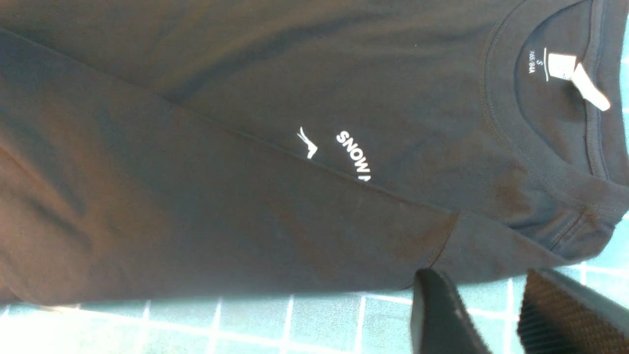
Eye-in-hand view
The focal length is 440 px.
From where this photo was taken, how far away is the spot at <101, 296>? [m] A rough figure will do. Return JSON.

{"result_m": 0.31}

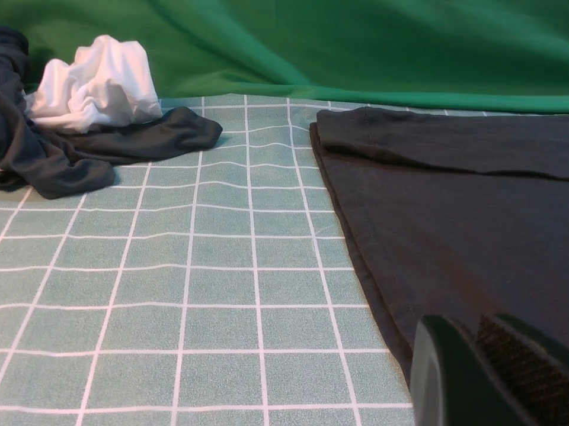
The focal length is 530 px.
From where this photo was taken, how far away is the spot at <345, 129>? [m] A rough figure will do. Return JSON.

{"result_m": 0.52}

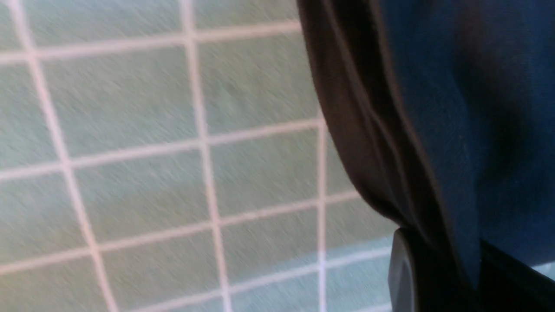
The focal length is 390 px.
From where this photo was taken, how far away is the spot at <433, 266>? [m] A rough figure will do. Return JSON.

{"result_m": 0.10}

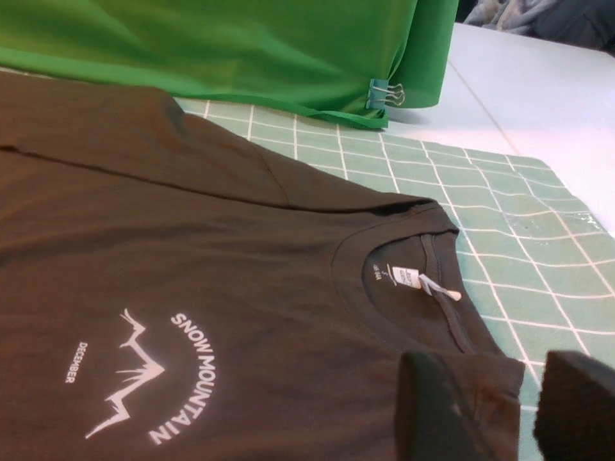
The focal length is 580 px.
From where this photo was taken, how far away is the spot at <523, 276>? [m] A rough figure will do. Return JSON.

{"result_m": 0.46}

